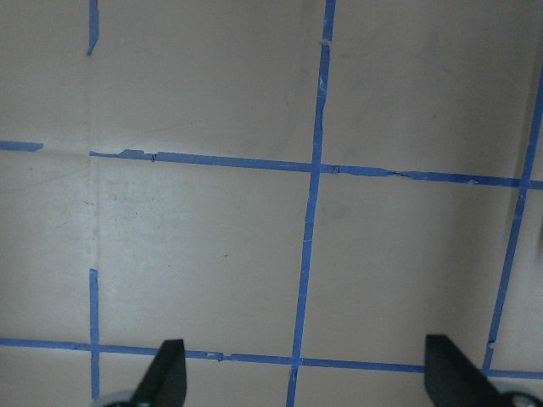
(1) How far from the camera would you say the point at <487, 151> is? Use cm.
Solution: 43.5 cm
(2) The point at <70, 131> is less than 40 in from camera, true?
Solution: yes
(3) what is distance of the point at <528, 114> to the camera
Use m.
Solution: 0.428 m
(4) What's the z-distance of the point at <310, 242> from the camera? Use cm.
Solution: 45.4 cm
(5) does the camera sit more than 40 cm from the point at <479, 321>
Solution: yes
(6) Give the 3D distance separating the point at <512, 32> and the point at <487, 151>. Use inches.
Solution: 5.0 in
